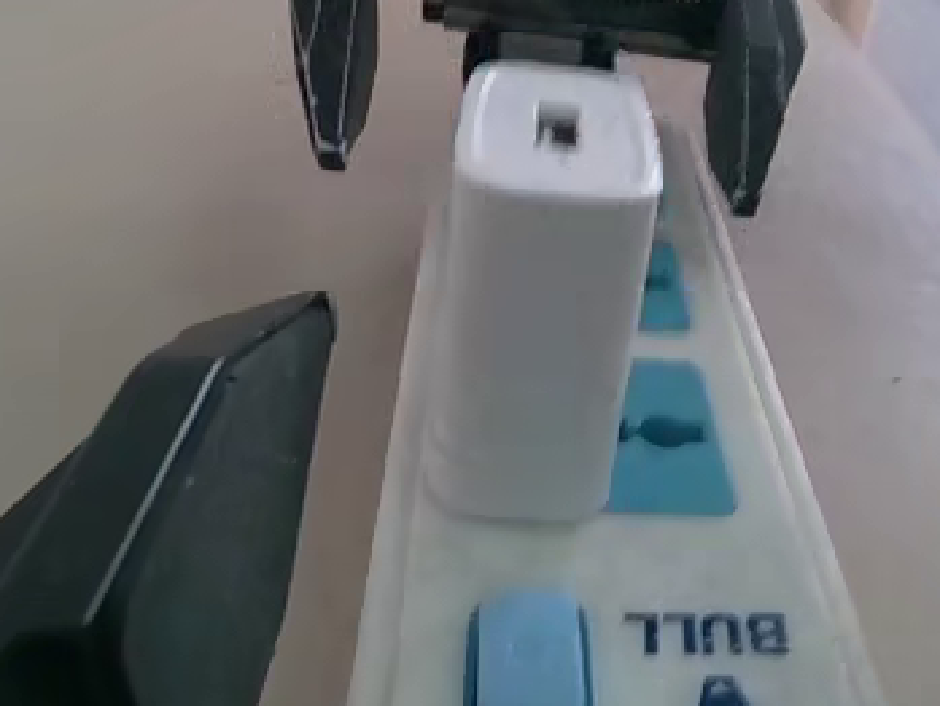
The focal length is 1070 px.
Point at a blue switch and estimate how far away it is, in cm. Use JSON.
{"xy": [529, 675], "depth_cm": 10.5}
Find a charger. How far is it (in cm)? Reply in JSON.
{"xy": [542, 289], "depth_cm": 11.6}
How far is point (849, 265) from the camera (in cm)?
26.1
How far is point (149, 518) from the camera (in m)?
0.064
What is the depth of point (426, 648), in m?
0.111
